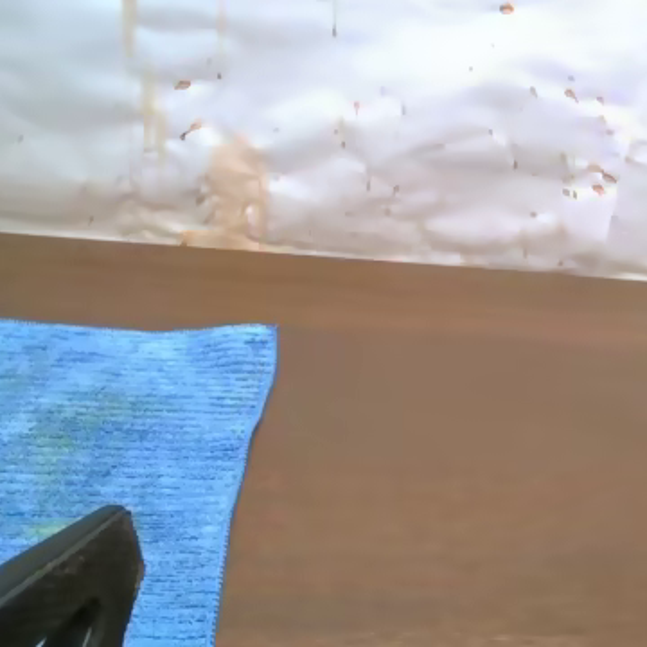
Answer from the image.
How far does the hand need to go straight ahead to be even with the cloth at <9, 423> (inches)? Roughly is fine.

approximately 8 inches

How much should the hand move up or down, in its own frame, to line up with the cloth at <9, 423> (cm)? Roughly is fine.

down: 13 centimetres

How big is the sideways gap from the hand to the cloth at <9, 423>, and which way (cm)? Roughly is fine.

left: 24 centimetres

